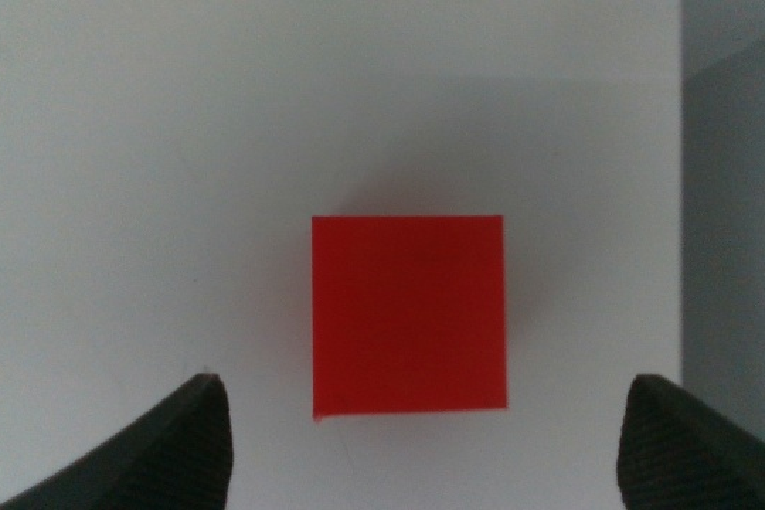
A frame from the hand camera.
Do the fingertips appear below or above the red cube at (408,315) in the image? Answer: below
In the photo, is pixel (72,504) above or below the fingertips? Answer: below
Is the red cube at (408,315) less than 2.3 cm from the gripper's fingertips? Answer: no
